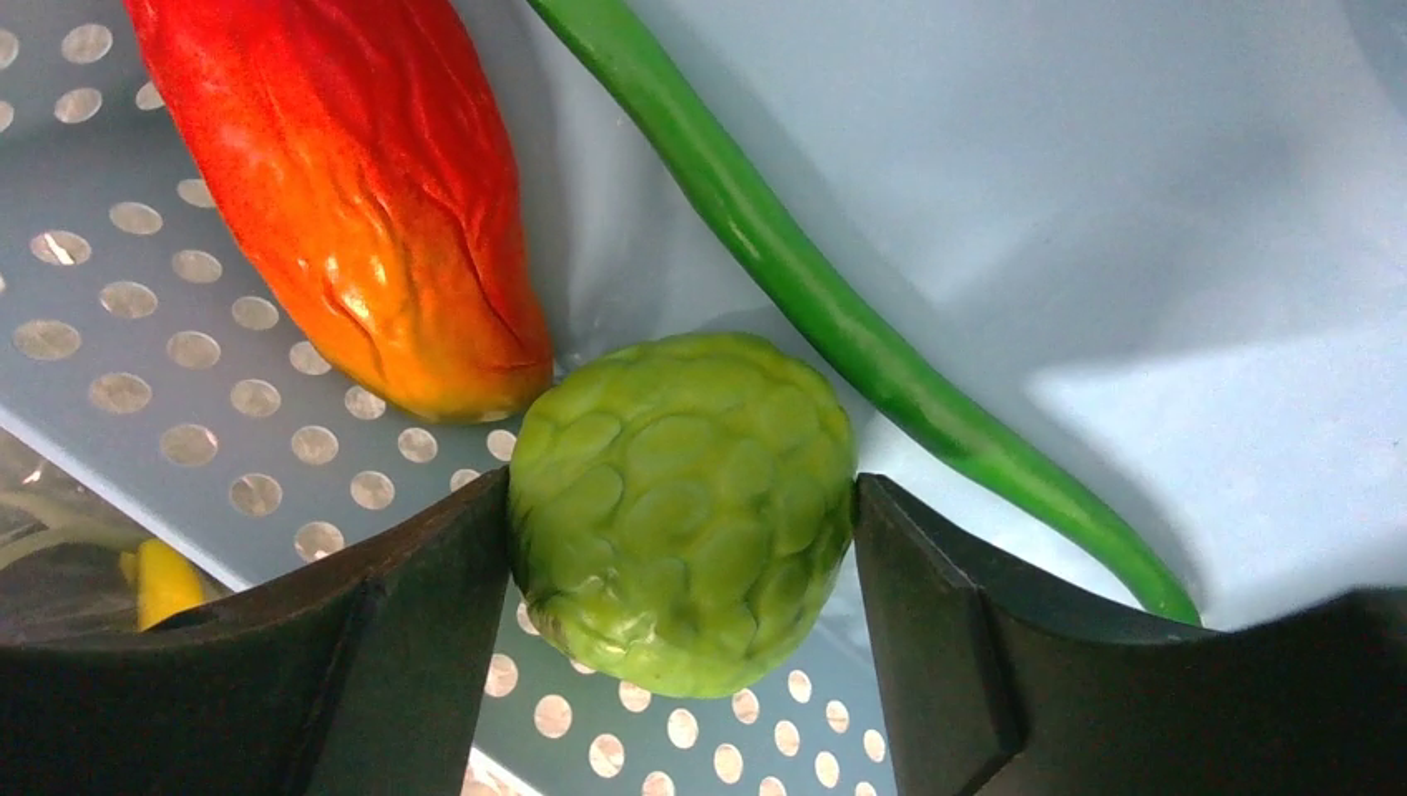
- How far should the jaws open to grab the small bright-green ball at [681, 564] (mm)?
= 64
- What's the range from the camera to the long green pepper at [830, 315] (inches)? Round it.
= 6
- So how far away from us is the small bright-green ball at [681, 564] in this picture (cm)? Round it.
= 12
